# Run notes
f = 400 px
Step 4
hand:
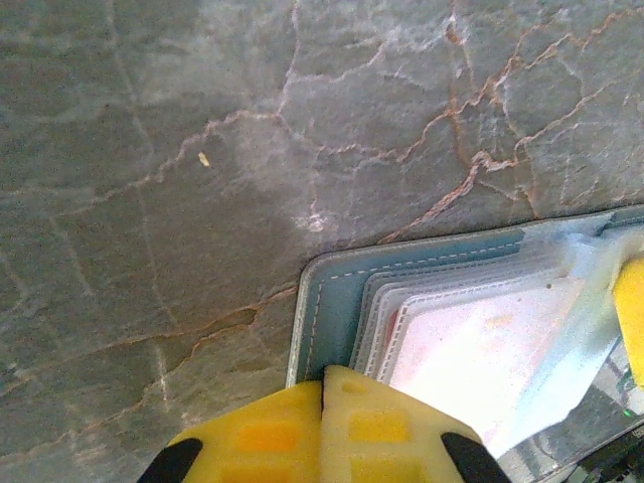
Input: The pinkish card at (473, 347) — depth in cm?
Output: 9.7 cm
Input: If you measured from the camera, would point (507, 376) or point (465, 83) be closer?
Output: point (465, 83)
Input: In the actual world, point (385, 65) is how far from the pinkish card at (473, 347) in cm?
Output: 7.0 cm
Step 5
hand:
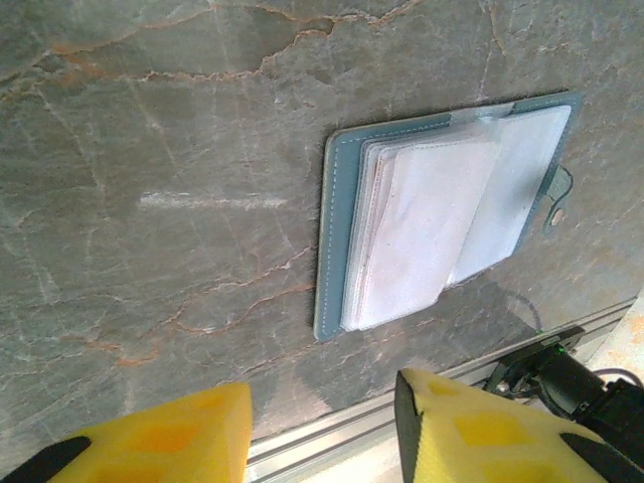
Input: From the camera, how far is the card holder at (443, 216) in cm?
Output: 16.7 cm
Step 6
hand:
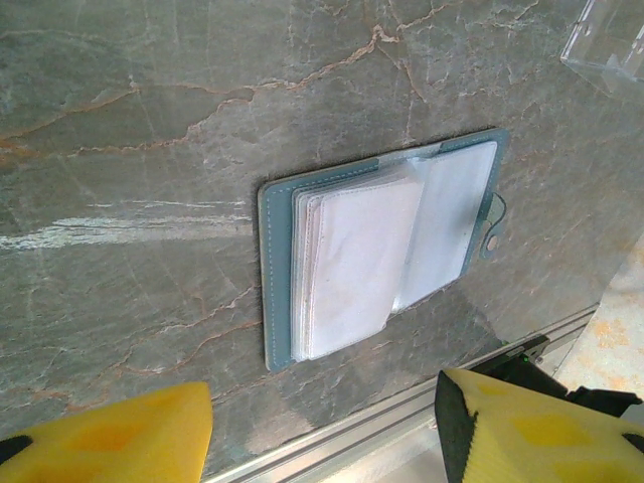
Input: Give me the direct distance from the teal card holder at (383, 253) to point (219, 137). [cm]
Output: 9.2 cm
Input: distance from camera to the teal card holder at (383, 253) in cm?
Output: 18.6 cm
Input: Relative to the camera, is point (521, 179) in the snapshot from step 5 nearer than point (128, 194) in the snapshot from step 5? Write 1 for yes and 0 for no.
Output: 0
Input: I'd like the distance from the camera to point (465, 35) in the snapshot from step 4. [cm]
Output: 6.5 cm
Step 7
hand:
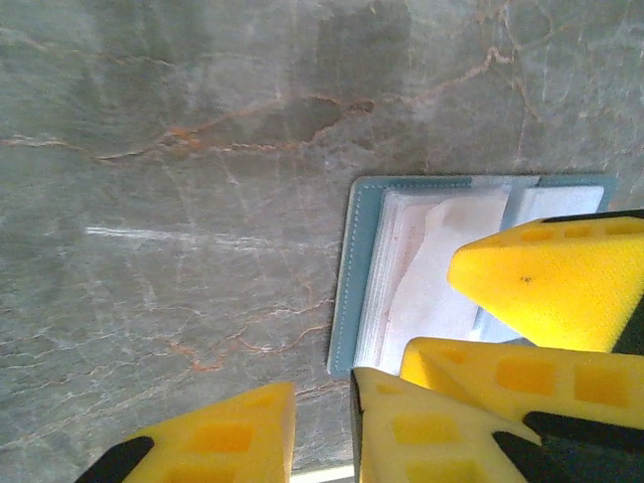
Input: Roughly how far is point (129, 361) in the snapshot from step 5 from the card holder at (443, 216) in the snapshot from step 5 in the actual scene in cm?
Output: 13.6 cm
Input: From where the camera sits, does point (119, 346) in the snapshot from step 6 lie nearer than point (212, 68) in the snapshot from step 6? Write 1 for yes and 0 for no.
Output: 0
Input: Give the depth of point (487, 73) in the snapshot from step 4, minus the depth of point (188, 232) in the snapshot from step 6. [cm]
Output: -7.1 cm
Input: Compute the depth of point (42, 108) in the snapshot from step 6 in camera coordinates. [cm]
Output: 10.0 cm
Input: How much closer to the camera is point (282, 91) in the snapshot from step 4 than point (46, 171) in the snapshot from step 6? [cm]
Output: 5.1 cm
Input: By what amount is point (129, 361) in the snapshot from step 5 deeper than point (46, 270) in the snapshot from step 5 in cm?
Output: 3.4 cm
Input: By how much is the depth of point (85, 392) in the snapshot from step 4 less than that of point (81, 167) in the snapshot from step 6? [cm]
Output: 4.4 cm
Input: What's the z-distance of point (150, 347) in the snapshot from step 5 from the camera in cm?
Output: 14.6 cm
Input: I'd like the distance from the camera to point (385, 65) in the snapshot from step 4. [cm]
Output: 6.1 cm
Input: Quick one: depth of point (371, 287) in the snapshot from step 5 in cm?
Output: 17.7 cm
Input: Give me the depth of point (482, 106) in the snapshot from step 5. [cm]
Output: 17.4 cm
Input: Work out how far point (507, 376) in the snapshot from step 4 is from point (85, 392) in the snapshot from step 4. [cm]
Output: 11.0 cm
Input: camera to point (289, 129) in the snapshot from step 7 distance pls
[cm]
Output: 14.3 cm
